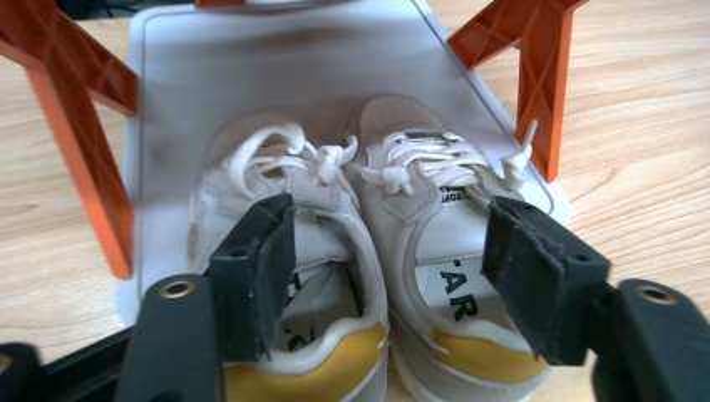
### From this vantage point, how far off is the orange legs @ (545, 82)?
20.1 cm.

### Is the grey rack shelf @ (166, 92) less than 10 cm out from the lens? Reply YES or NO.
NO.

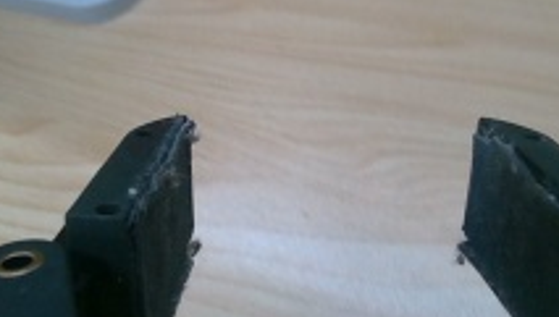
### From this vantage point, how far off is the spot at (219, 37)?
28.0 cm.

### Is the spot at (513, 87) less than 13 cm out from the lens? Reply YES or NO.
NO.

